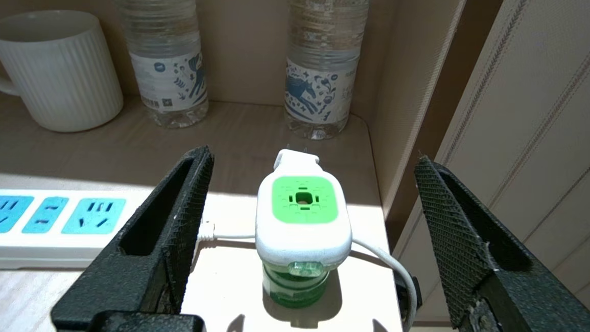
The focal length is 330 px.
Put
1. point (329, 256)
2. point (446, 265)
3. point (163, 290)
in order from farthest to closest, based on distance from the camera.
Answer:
point (329, 256) > point (446, 265) > point (163, 290)

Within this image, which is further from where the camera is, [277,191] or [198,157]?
[277,191]

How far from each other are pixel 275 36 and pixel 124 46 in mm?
163

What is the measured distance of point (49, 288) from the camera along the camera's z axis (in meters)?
0.207

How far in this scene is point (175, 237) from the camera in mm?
80

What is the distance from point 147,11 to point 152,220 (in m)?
0.248

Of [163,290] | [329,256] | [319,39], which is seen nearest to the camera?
[163,290]

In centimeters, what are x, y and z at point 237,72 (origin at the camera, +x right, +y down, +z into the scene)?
(-6.3, -10.2, 36.3)

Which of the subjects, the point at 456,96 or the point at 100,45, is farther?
the point at 100,45

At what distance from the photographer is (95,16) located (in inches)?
12.43

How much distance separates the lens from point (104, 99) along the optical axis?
1.095ft

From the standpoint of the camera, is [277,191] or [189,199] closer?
[189,199]

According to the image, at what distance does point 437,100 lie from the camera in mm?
196

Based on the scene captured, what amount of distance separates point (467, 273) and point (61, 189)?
0.305 meters

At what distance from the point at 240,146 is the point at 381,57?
0.531ft

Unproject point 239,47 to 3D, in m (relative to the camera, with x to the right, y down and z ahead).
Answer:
(-0.057, -0.122, 0.343)

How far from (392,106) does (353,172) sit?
0.225 feet

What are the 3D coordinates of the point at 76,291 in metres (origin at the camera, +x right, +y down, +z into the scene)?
(-0.043, 0.024, 0.063)

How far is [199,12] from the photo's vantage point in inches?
12.73

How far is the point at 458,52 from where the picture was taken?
0.581 feet

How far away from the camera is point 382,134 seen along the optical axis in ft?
0.990

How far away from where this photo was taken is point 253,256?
0.234 m

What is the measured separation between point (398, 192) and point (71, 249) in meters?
0.224
